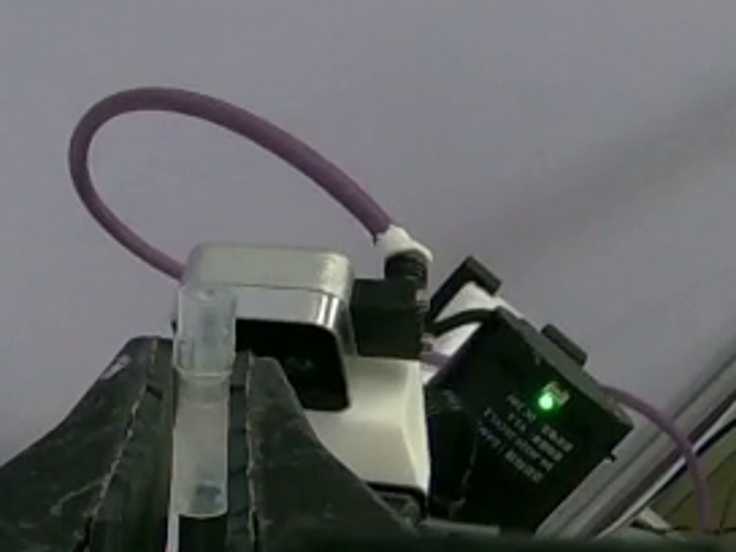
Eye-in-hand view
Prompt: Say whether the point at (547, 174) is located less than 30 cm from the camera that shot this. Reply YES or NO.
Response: NO.

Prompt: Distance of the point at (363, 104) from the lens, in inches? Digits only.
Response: 29.0

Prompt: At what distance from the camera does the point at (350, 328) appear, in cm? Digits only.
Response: 26.0

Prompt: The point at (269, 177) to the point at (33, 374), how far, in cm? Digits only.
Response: 24.2

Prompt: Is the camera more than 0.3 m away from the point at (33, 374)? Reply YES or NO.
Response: YES.

